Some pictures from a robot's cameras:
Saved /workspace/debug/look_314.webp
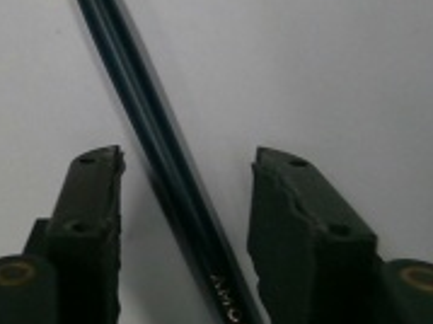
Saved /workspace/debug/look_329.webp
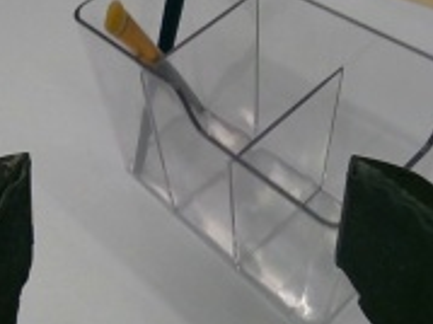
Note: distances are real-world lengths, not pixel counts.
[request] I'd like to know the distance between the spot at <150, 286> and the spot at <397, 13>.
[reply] 0.23 m
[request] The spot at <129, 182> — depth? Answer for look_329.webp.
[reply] 0.27 m
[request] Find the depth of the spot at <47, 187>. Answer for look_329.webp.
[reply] 0.27 m
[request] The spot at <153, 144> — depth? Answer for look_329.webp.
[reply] 0.22 m
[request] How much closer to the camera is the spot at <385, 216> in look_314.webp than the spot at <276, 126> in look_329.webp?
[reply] 0.07 m
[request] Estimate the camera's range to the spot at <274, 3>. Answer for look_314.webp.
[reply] 0.12 m
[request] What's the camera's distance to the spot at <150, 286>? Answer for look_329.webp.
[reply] 0.24 m
